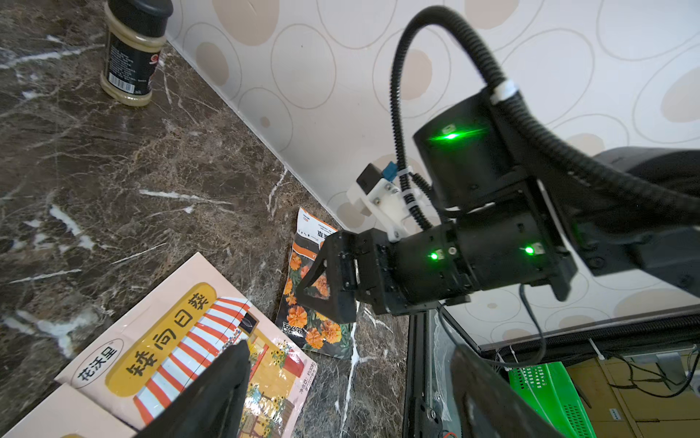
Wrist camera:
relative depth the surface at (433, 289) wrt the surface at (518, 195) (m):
0.034
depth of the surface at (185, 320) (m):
0.207
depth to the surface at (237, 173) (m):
0.314
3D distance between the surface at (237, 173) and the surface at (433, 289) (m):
0.263
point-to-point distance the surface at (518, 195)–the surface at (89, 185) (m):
0.326
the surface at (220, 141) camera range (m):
0.316
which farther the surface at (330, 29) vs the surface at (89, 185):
surface at (330, 29)
